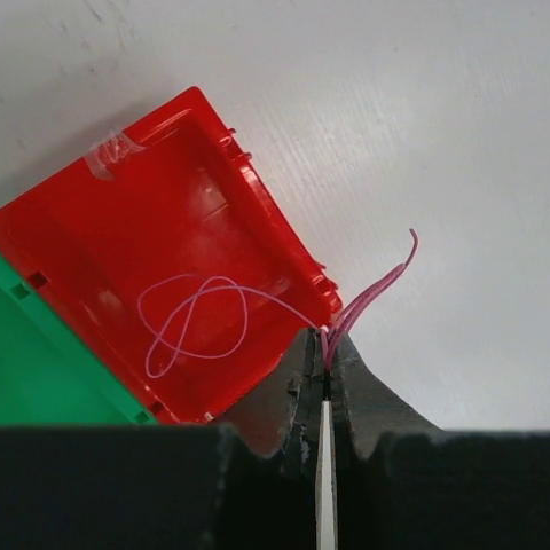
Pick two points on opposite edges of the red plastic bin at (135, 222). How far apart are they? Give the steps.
Real size ≈ 11.8 cm
Edges: (79, 335), (261, 184)
Size in pixels = √((261 - 79)² + (335 - 184)²) = 236 px
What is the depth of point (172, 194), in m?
0.32
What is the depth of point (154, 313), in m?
0.33
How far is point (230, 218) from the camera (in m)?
0.33
